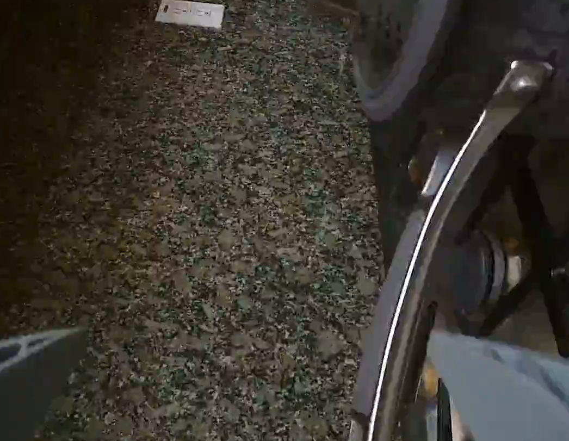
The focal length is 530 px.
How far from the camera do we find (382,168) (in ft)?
1.966

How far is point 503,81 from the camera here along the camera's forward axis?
7.41 inches

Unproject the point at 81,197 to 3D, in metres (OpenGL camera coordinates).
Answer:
(-0.243, 0.026, -0.620)

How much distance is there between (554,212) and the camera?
0.923 feet

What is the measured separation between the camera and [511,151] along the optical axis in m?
0.327

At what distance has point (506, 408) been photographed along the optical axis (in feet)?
0.283

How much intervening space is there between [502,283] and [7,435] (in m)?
0.303

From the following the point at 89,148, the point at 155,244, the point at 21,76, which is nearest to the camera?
the point at 155,244

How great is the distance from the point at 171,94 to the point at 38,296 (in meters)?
0.352

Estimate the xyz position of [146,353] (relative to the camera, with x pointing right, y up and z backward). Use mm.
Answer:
(-136, -134, -521)

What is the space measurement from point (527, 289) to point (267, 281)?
0.334 meters

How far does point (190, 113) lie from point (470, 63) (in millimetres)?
589

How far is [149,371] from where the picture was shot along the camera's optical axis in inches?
20.11

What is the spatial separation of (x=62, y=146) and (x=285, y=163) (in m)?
0.295

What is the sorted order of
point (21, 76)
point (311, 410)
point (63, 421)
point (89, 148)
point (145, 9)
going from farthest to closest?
1. point (145, 9)
2. point (21, 76)
3. point (89, 148)
4. point (311, 410)
5. point (63, 421)

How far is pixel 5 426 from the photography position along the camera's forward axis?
0.276 ft

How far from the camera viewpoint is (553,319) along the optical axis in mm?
268

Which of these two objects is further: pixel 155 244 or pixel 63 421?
pixel 155 244

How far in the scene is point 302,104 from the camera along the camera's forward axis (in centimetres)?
77.6

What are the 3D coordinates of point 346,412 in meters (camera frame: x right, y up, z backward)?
(0.062, -0.188, -0.516)

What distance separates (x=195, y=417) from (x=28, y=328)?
0.632 ft

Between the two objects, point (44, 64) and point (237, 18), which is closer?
point (44, 64)

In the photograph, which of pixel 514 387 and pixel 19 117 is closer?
pixel 514 387
